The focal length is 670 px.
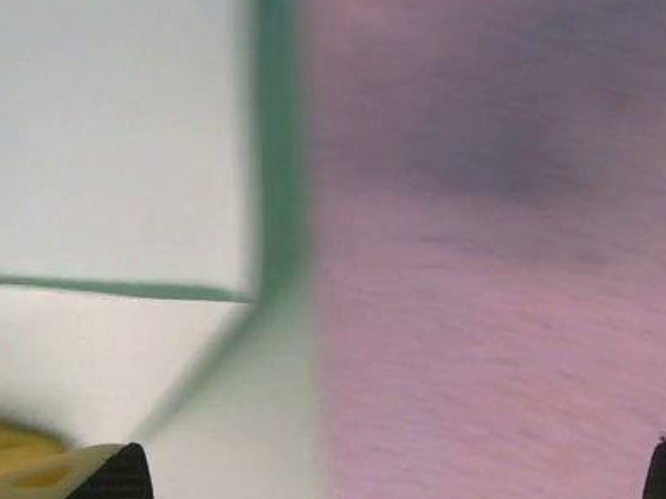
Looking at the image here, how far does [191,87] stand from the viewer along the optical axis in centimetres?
14.1

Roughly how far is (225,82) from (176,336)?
57mm

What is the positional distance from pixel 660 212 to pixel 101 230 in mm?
229

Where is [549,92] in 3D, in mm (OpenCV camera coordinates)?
(114, -83, 342)

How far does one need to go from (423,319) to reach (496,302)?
0.184 feet

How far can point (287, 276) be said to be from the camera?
0.540 feet

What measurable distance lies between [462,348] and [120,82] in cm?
25.7

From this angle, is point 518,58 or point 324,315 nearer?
point 518,58

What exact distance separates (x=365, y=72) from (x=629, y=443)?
32.3cm

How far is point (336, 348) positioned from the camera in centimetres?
45.3

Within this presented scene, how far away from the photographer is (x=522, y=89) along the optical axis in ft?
1.174

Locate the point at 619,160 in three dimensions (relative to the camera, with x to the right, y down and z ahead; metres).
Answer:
(0.133, -0.041, 0.299)

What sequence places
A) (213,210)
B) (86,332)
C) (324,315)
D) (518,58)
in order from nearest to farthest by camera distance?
(213,210), (86,332), (518,58), (324,315)

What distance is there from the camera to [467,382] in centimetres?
35.1

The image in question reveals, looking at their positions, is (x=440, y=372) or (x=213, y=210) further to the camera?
(x=440, y=372)

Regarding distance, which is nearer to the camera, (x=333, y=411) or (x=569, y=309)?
(x=569, y=309)

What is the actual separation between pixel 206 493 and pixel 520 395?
186mm

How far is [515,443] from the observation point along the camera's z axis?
0.319 m

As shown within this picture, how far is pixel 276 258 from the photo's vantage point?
16.3cm

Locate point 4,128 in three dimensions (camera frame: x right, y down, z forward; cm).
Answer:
(-7.9, -2.9, 16.6)

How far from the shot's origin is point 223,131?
0.139 m

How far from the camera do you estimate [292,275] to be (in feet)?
0.540

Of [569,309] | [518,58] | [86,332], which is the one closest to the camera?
[86,332]
